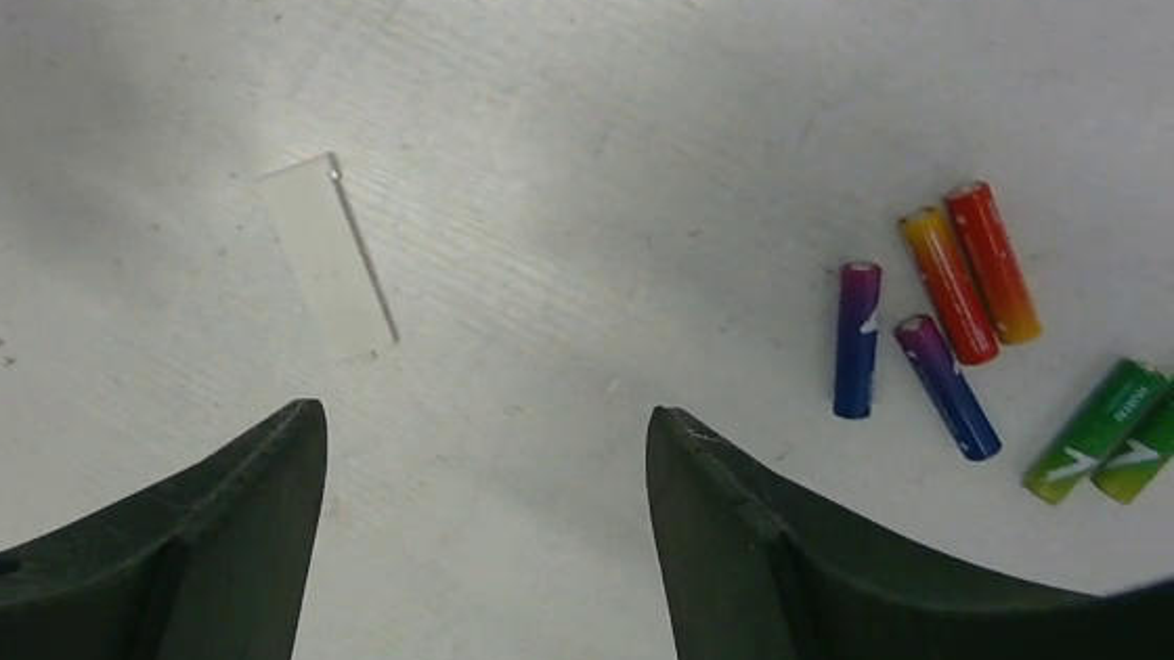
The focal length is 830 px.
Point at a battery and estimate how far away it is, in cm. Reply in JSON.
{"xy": [1128, 392], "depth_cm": 20.8}
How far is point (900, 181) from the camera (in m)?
0.213
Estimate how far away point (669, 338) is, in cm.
24.0
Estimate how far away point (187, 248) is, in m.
0.265
